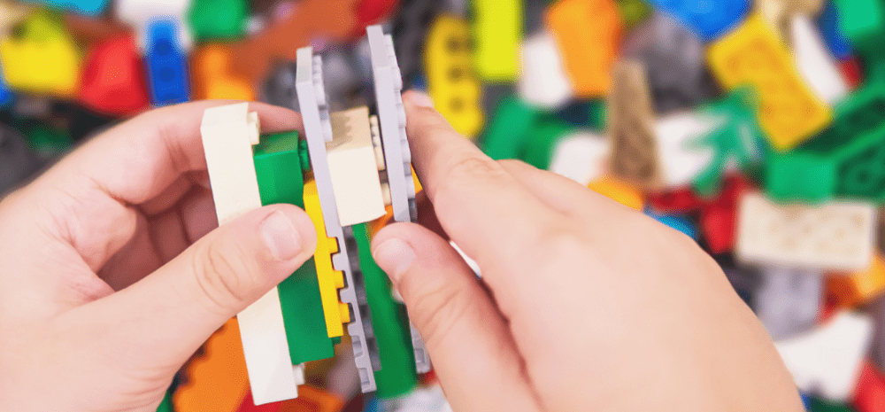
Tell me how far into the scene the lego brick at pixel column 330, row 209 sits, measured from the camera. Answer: 4.8 inches
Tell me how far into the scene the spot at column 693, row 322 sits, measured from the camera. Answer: 4.1 inches
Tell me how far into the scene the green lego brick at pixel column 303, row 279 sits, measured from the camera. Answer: 5.1 inches
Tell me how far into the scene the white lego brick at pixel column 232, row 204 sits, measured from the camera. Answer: 4.9 inches
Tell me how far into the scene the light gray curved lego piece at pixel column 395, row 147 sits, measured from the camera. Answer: 4.6 inches
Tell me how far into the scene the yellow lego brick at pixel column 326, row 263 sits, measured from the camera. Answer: 4.9 inches
